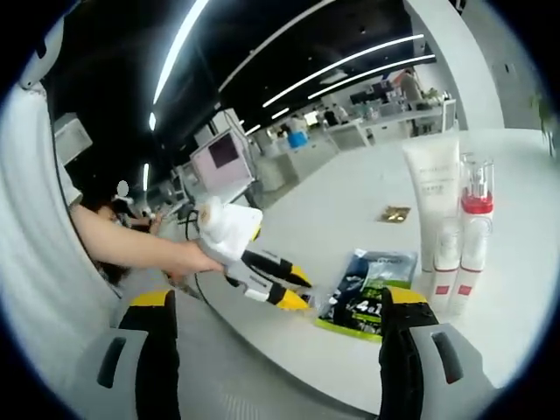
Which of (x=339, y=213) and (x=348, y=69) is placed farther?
(x=348, y=69)

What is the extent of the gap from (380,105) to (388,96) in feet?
1.319

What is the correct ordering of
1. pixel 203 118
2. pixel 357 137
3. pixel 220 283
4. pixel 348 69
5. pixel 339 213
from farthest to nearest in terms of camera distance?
1. pixel 348 69
2. pixel 357 137
3. pixel 203 118
4. pixel 339 213
5. pixel 220 283

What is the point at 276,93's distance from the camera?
4.138 m

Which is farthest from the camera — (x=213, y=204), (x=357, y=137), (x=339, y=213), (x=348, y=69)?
(x=348, y=69)

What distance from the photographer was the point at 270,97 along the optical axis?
4.244 meters

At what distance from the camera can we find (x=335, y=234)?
0.407 m

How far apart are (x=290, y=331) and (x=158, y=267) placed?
0.726ft

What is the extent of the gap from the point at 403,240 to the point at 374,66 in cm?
509.8

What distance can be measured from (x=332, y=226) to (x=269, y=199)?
3278 millimetres

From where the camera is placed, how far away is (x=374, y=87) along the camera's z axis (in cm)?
340.5

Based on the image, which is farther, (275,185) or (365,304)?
(275,185)

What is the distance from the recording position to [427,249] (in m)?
0.155

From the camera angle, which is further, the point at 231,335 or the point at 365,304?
the point at 231,335

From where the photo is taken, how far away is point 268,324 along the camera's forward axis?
25.6cm

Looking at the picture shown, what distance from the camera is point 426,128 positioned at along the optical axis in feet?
8.524

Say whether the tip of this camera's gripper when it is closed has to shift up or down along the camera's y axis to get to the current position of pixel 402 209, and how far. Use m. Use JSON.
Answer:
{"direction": "up", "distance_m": 0.058}

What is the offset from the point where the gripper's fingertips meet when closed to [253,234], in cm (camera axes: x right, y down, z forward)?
(-4.1, -2.6, 9.9)

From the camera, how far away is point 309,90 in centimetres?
410.8

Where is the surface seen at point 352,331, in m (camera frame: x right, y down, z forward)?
(0.094, 0.151, 0.183)

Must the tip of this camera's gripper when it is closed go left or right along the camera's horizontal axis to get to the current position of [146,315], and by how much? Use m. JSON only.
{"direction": "left", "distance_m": 0.076}

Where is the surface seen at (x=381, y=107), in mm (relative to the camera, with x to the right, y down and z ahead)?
(2316, -2308, 3192)

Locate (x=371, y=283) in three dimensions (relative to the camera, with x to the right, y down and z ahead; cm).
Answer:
(14.0, 10.8, 23.6)

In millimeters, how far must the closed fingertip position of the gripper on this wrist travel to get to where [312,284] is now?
193

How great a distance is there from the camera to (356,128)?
1728 mm

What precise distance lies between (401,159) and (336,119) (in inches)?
174.30

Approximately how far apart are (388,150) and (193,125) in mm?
924
